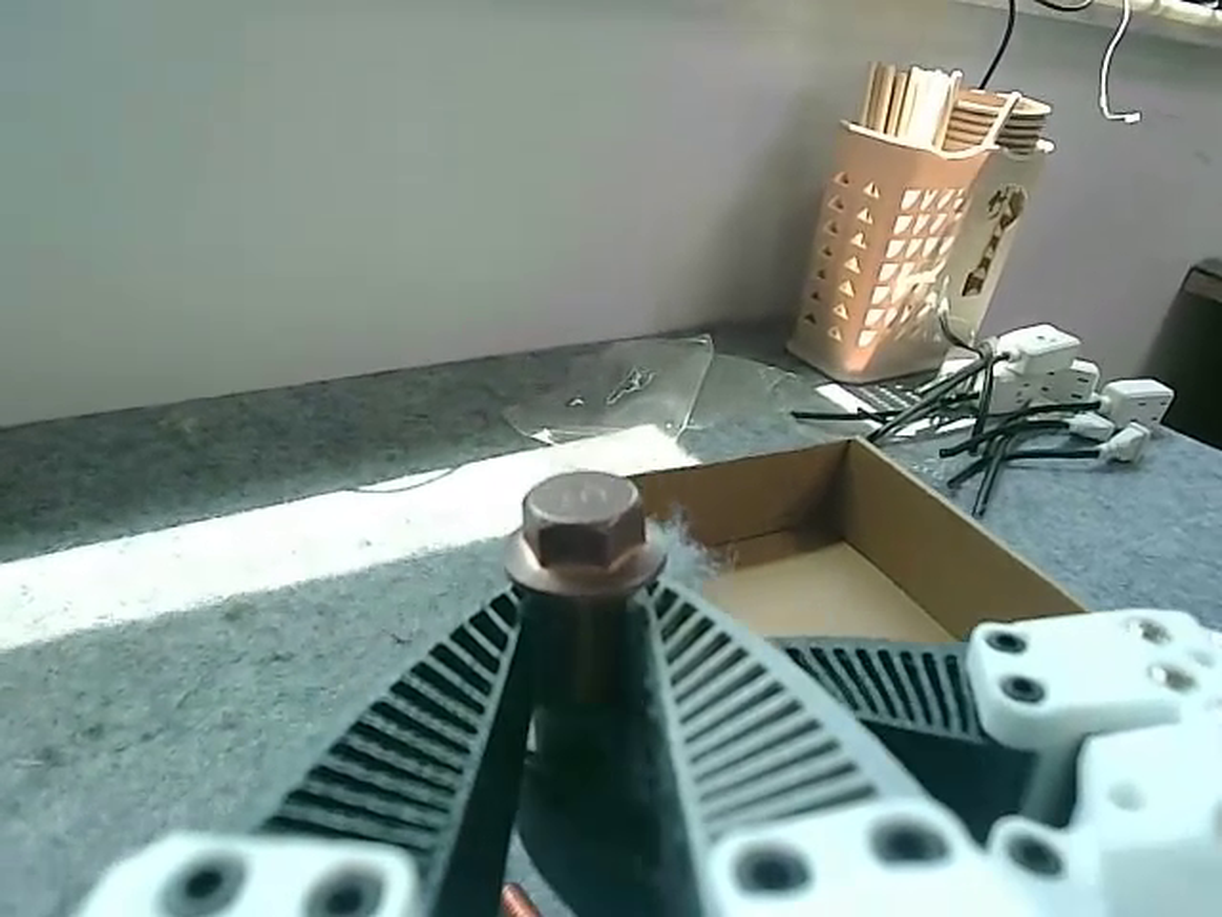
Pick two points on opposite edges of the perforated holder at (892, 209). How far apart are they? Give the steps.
Real size ≈ 15.4 cm
Edge pixels: (860, 381), (914, 148)
Size in pixels = √((914 − 860)² + (381 − 148)²) = 239 px
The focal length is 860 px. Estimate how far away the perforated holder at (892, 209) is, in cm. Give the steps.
Distance from the camera = focal length × real size ÷ size in pixels = 860 × 15.4 ÷ 239 = 55.4 cm
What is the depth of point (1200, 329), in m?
1.15
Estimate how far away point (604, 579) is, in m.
0.11
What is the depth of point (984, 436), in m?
0.53
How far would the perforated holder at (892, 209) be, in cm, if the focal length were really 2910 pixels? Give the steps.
Distance from the camera = focal length × real size ÷ size in pixels = 2910 × 15.4 ÷ 239 = 187.5 cm
